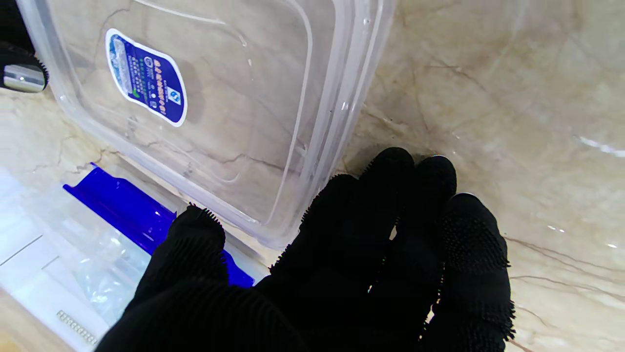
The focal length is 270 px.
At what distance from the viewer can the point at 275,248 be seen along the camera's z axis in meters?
0.193

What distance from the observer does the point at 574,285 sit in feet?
0.341

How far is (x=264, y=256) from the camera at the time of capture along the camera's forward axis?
0.206 metres

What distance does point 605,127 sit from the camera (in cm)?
7.5

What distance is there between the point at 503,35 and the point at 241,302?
0.100 meters

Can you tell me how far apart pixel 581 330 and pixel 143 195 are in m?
0.270

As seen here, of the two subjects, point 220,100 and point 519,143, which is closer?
point 519,143

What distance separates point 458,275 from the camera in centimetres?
9.3

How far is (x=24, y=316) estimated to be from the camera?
39.0 centimetres

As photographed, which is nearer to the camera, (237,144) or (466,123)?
(466,123)

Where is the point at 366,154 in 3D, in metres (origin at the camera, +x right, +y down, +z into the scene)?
(0.027, -0.013, 0.116)

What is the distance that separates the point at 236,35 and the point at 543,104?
11.4cm

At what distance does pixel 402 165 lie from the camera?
10.9 cm

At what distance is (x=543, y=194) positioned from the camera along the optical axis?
0.092 metres

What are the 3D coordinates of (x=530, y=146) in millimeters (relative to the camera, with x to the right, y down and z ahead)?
(73, -12, 86)

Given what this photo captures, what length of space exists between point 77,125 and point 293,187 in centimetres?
22.6

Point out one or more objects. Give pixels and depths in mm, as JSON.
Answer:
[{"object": "lid", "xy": [234, 112], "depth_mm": 139}, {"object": "blue latch", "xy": [122, 205], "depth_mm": 201}]

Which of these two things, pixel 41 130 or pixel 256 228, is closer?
pixel 256 228
